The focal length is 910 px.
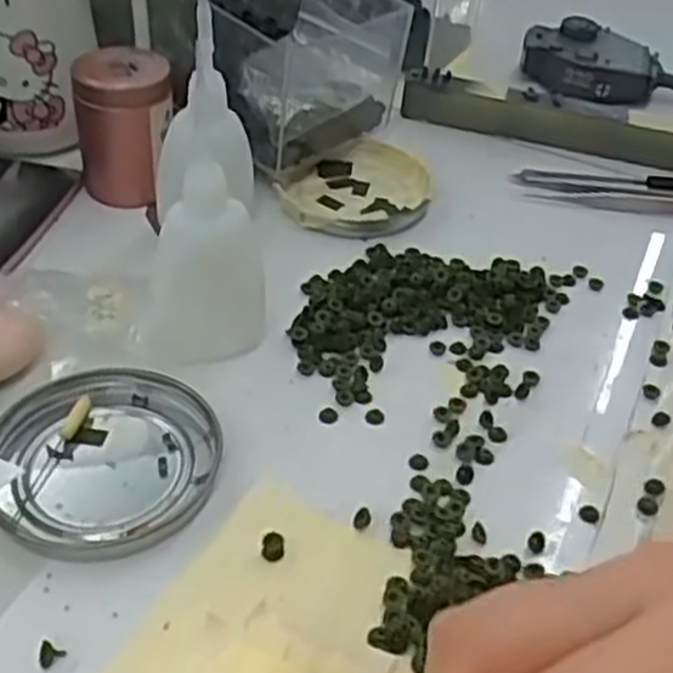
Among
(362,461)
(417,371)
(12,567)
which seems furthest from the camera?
(417,371)

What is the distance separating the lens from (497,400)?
1.188 feet

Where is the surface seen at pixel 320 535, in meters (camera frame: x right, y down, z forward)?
(-0.005, 0.067, 0.311)

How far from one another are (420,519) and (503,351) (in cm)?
9.8

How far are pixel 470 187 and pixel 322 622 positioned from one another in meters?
0.265

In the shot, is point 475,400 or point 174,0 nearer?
point 475,400

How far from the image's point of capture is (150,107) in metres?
0.418

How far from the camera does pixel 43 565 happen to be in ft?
0.969

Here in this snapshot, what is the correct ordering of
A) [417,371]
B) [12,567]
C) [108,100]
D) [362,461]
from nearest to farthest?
[12,567] < [362,461] < [417,371] < [108,100]

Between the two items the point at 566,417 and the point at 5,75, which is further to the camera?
the point at 5,75

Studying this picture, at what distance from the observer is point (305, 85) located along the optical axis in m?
0.476

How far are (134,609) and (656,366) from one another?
0.759ft

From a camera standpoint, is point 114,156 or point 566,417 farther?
point 114,156

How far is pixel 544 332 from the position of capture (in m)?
0.395

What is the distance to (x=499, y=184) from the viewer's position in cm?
48.5

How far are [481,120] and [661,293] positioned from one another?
0.163 meters

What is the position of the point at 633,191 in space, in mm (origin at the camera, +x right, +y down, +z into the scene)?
(160, -78, 479)

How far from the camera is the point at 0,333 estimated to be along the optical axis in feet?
1.125

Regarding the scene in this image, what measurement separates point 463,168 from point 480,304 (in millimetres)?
118

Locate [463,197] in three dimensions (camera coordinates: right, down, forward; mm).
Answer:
(67, -73, 471)

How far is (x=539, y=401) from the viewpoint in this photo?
1.197 ft

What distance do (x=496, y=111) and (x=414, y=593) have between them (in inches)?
12.33

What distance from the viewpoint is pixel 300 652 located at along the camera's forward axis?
0.243m
